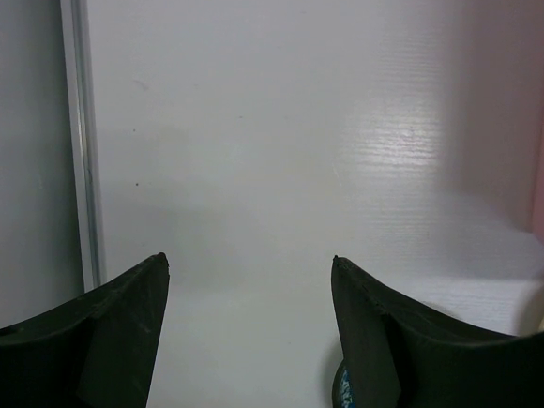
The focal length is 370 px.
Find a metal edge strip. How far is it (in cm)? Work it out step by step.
Position in the image: (80, 128)
Edge pixels: (71, 142), (95, 140)
Apparent size = √((95 - 71)² + (142 - 140)²) = 24 px
Actual size ≈ 2.2 cm
Depth = focal length × actual size / apparent size = 370 × 2.2 / 24 = 33.9 cm
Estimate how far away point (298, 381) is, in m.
0.341
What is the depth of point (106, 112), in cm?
31.2
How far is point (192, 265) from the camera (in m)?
0.329
